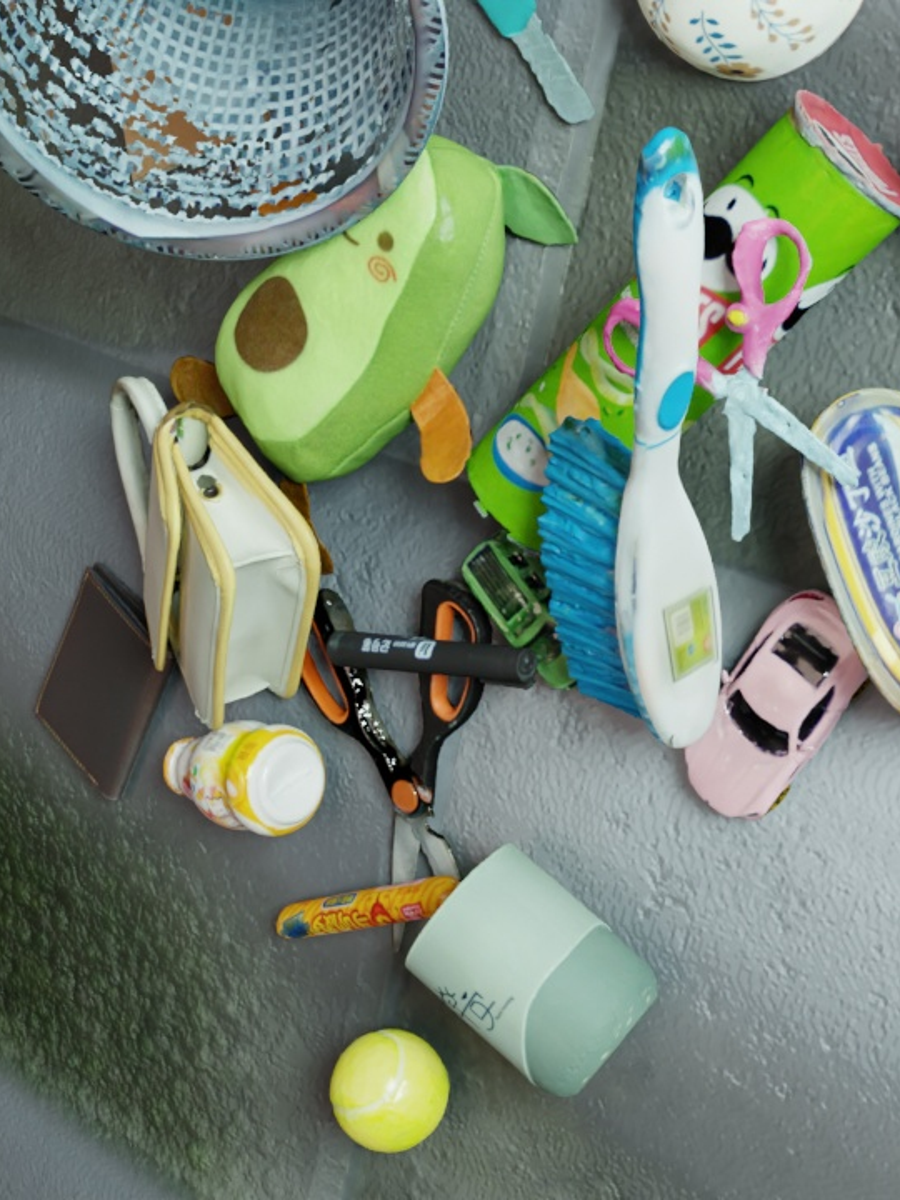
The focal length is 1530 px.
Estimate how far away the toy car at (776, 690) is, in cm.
70.8
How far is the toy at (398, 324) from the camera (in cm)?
78.2
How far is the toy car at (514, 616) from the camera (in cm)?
77.5
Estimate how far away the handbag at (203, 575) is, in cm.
84.5
